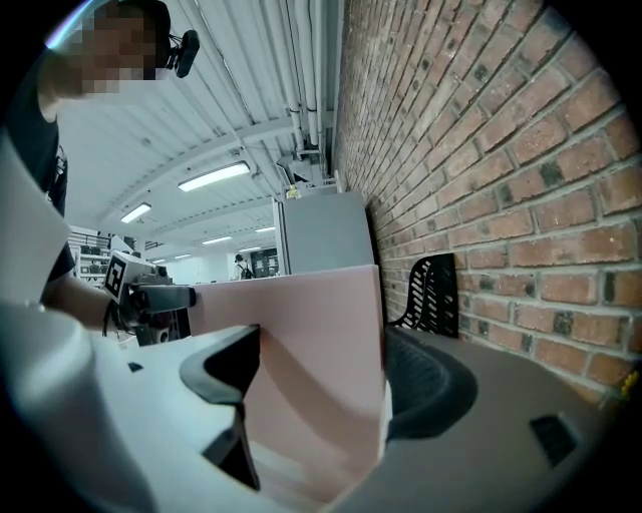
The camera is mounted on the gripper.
1. Need depth of the spot at pixel x=222, y=250 from the camera. Answer in feet. Format: JSON
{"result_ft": 14.3}
2. Need depth of the spot at pixel x=187, y=201 from the camera. Answer in feet. Format: JSON
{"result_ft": 8.7}
3. Need depth of the spot at pixel x=231, y=134 from the camera. Answer in feet. Format: JSON
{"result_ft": 4.7}
4. Need depth of the spot at pixel x=408, y=221 from the camera. Answer in feet. Format: JSON
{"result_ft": 1.8}
5. Need depth of the spot at pixel x=232, y=231 from the camera. Answer in feet. Format: JSON
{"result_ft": 14.0}
6. Need depth of the spot at pixel x=314, y=176 from the camera. Answer in feet. Format: JSON
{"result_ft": 7.5}
7. i need the depth for the spot at pixel x=446, y=290
Answer in feet. Format: JSON
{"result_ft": 1.1}
